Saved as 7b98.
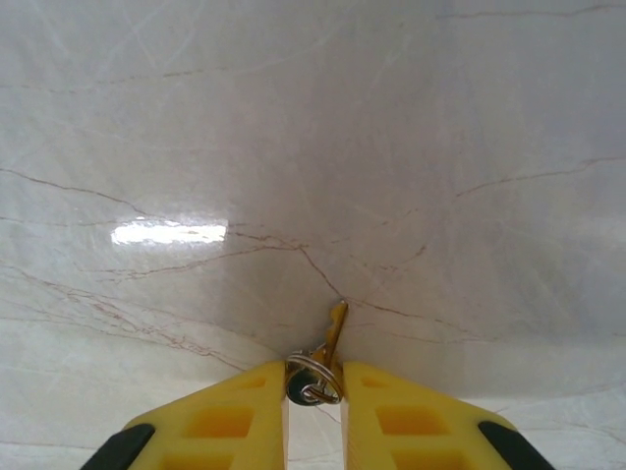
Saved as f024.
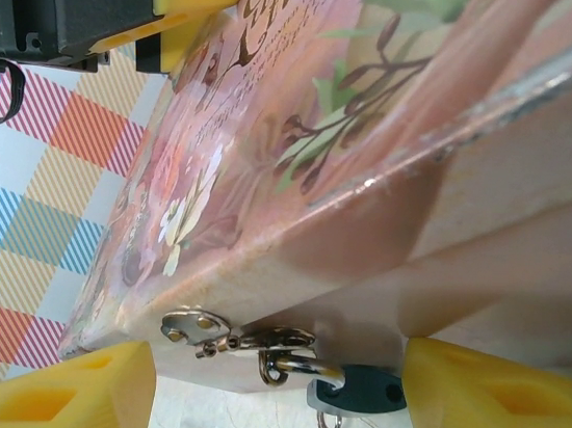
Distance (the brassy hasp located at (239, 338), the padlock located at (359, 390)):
1.6 inches.
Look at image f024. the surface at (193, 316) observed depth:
3.3 inches.
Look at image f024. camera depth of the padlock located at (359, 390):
4.4 inches.
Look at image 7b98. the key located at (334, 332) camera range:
3.3 inches.
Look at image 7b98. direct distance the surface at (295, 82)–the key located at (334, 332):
2.0 inches.
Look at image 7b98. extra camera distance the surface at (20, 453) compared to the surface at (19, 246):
1.4 inches.
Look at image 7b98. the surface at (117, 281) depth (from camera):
3.3 inches.
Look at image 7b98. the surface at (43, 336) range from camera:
3.7 inches.
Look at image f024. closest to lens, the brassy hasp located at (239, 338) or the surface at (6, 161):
The brassy hasp located at (239, 338).
